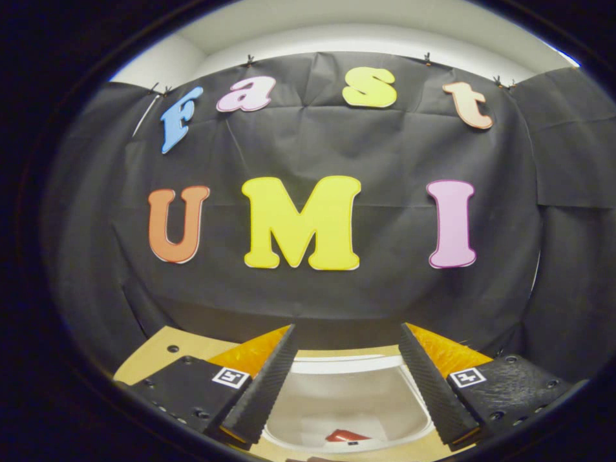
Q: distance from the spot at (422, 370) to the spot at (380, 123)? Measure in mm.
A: Approximately 681 millimetres.
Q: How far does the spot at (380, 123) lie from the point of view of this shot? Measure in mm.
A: Approximately 540 millimetres.
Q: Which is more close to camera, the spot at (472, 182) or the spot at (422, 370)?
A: The spot at (422, 370).
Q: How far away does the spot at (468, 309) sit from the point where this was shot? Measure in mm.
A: Approximately 523 millimetres.
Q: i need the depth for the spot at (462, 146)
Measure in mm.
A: Approximately 483 millimetres.
